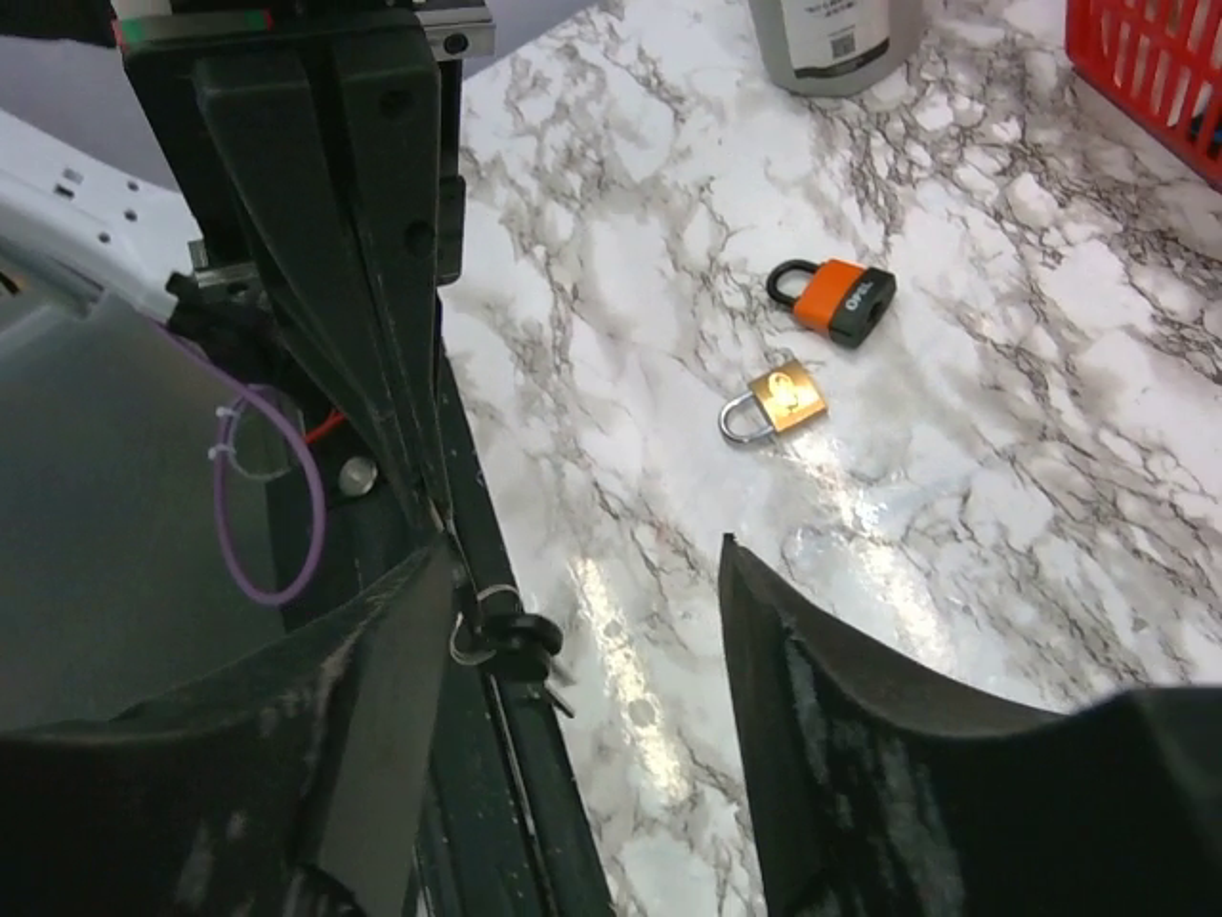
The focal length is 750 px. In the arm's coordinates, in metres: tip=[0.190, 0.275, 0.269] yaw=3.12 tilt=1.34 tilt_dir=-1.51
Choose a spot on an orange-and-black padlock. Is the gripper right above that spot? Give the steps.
Orange-and-black padlock: at (846, 297)
Going straight down, the gripper lands at: (769, 718)
Error right in the picture: about 0.069 m
Error up in the picture: about 0.218 m
Picture right, in the arm's axes = (cos(yaw), sin(yaw)) = (cos(3.12), sin(3.12)) = (-1.000, 0.022)
Picture up, in the arm's axes = (-sin(yaw), cos(yaw)) = (-0.022, -1.000)
Move = error right * picture right + error up * picture up = 0.069 * (-1.000, 0.022) + 0.218 * (-0.022, -1.000) = (-0.074, -0.216) m
New position = tip + move = (0.190, 0.275) + (-0.074, -0.216) = (0.116, 0.059) m
Length of the move = sqrt((-0.074)^2 + (-0.216)^2) = 0.228 m
Lined up (within 0.02 m)? 0.228 >= 0.02, so no
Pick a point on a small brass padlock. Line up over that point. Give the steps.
Small brass padlock: at (783, 392)
Going straight down, the gripper lands at: (769, 718)
Error right in the picture: about 0.027 m
Error up in the picture: about 0.172 m
Picture right, in the arm's axes = (cos(yaw), sin(yaw)) = (cos(3.12), sin(3.12)) = (-1.000, 0.022)
Picture up, in the arm's axes = (-sin(yaw), cos(yaw)) = (-0.022, -1.000)
Move = error right * picture right + error up * picture up = 0.027 * (-1.000, 0.022) + 0.172 * (-0.022, -1.000) = (-0.031, -0.171) m
New position = tip + move = (0.190, 0.275) + (-0.031, -0.171) = (0.159, 0.104) m
Length of the move = sqrt((-0.031)^2 + (-0.171)^2) = 0.174 m
Lined up to begin with (within 0.02 m)? 0.174 >= 0.02, so no
